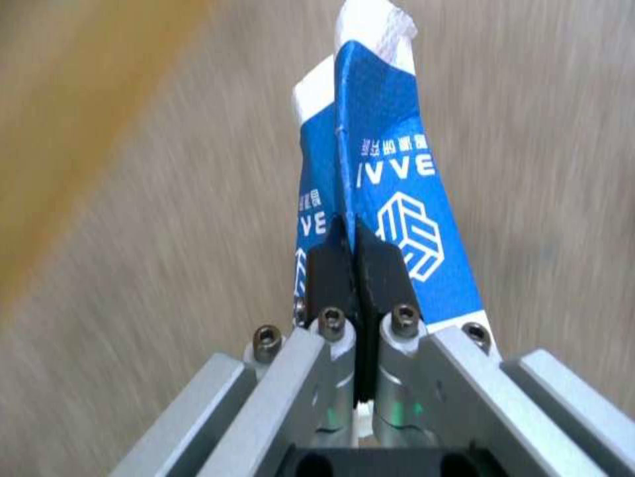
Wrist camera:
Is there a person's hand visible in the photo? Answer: No, none is visible.
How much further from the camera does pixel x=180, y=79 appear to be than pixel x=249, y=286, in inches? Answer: 4.8
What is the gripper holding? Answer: It is holding a crumpled blue and white paper-like package with white lettering and a geometric logo.
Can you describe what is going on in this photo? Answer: A metal gripper with dark fingertips is seen from above, pointing away from the camera. A creased item with printed lettering is pinched at its tips. The background is a motion-blurred brownish-grey surface with a yellowish band at the upper left.
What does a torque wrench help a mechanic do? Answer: It helps tighten a bolt or nut to a specific torque.
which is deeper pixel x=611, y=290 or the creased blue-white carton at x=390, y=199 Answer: pixel x=611, y=290
